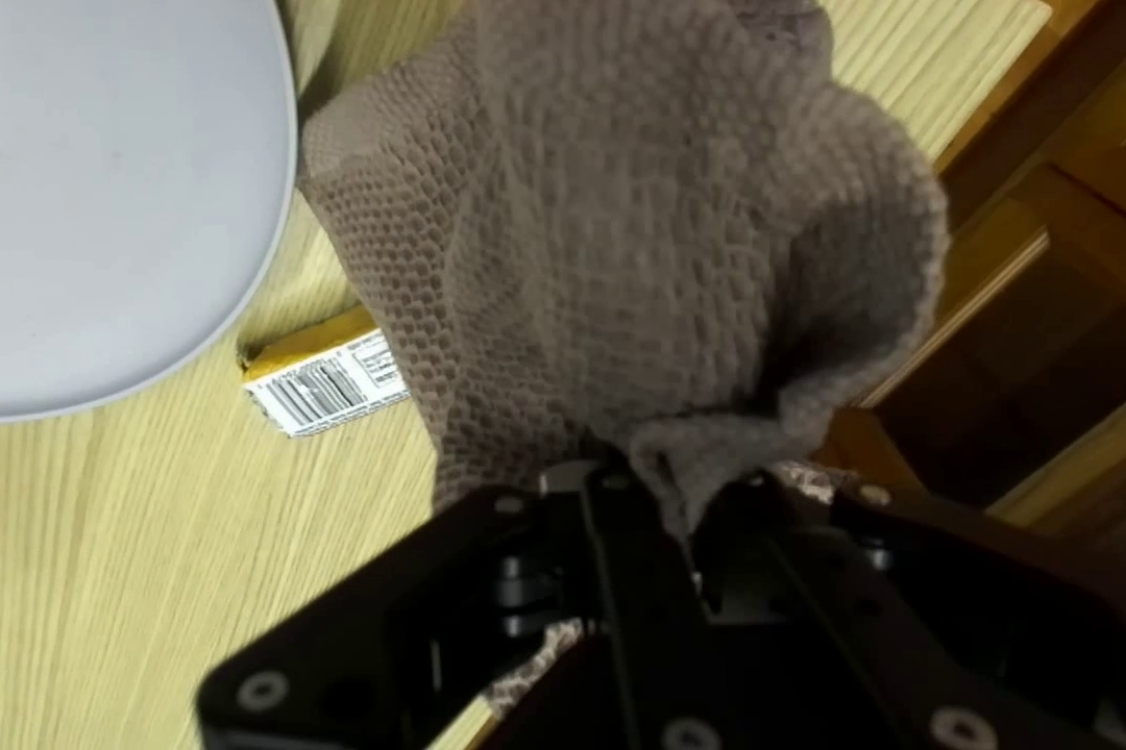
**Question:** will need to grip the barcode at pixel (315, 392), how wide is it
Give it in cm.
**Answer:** 3.1

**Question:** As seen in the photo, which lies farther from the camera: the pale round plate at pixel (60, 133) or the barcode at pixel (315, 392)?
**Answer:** barcode

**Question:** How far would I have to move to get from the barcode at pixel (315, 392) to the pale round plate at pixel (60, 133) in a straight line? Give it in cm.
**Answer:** 12.1

